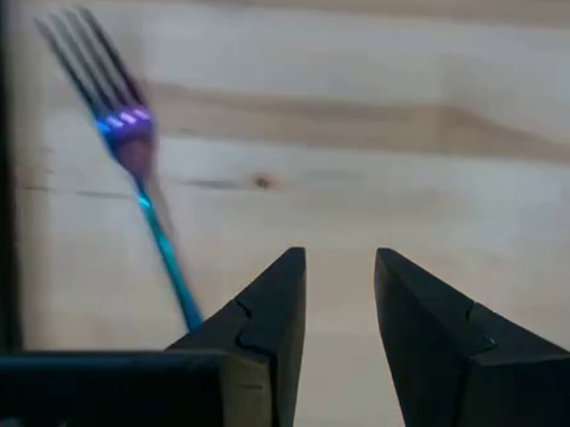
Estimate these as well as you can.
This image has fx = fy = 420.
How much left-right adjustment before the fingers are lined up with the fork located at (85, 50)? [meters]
Estimate: 0.108 m left.
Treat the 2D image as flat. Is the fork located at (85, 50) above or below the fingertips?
In the 2D image, the fork located at (85, 50) is above the fingertips.
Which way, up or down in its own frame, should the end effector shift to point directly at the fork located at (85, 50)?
Go up.
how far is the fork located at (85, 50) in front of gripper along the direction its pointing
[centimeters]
Something like 9.7 cm.
